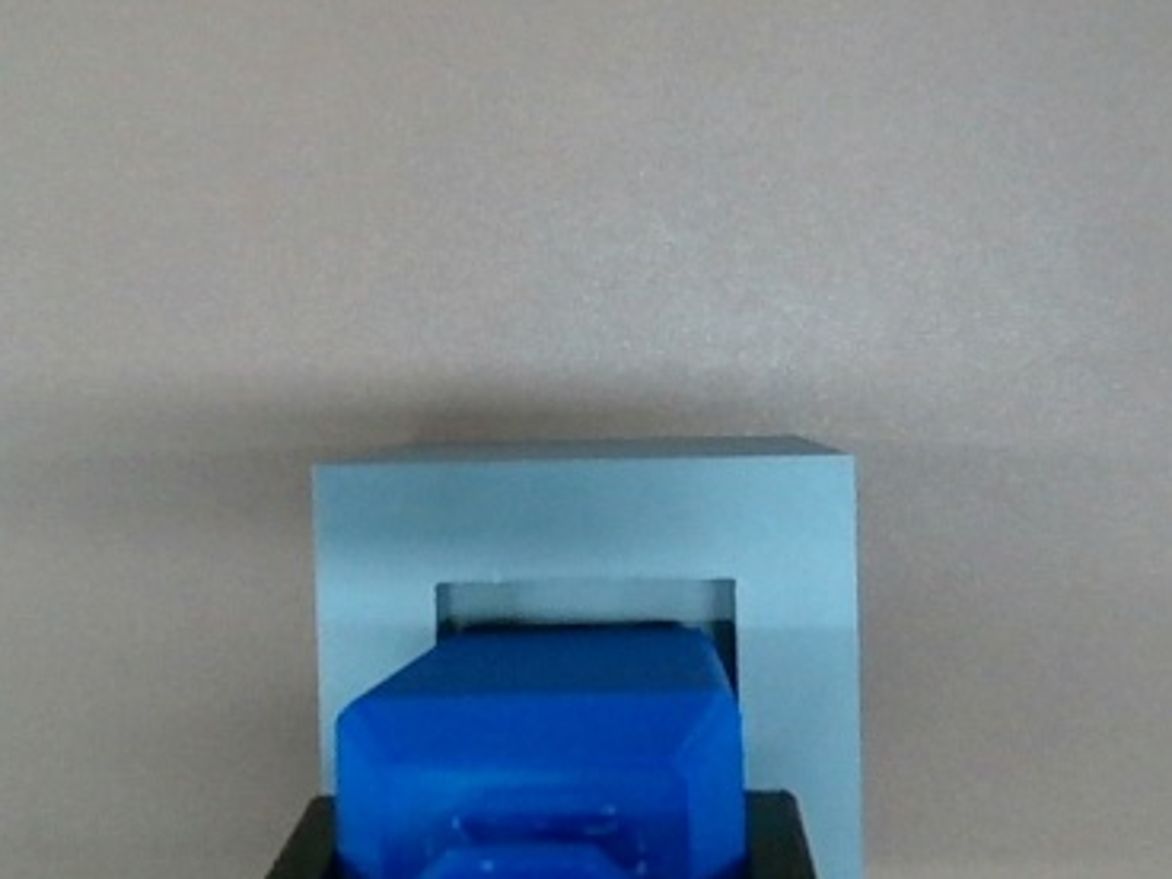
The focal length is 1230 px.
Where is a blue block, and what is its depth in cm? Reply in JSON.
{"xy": [543, 781], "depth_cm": 13.1}
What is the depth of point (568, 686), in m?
0.145
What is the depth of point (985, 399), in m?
0.280
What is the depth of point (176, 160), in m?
0.280
